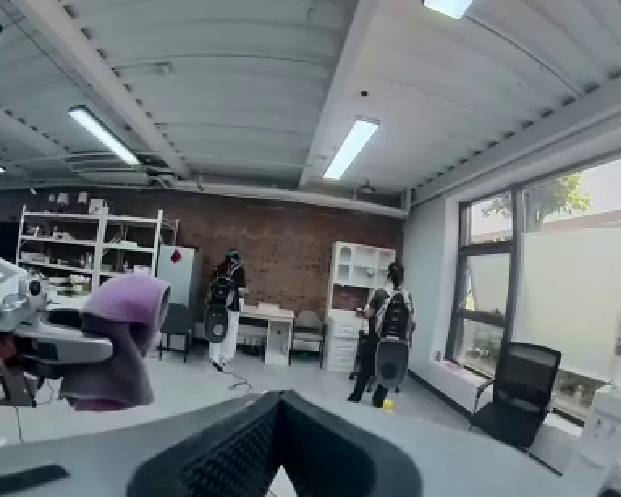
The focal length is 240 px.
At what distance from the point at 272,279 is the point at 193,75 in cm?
305.5

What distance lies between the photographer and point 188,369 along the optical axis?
2.570m

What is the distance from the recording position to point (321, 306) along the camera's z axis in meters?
4.045

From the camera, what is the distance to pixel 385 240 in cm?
439.6

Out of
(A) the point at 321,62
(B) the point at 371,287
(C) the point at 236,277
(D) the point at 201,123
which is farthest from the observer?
(B) the point at 371,287

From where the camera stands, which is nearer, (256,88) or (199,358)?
(256,88)

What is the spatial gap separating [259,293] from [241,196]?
1.672 meters

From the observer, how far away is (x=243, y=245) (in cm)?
400.3

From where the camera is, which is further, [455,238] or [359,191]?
[359,191]

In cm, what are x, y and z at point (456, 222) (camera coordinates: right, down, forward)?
(214.8, -41.1, 337.4)

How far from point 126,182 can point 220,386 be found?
3877mm

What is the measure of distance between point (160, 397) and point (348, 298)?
3146mm

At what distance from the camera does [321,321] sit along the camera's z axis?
3881mm

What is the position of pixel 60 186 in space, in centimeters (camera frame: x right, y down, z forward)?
(-502.0, -144.4, 346.2)

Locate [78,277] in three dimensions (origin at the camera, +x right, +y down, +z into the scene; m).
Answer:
(-2.908, 0.292, 2.253)

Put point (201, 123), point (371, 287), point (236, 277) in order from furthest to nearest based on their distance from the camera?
1. point (371, 287)
2. point (236, 277)
3. point (201, 123)

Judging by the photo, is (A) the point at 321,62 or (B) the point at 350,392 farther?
(B) the point at 350,392

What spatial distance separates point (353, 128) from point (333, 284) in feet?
8.047

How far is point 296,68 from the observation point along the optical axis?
179.1cm

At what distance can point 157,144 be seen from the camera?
9.127ft

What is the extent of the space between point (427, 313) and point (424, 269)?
2.257 ft

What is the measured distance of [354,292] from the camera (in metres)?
4.116

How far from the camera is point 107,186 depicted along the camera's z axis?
3.708 meters
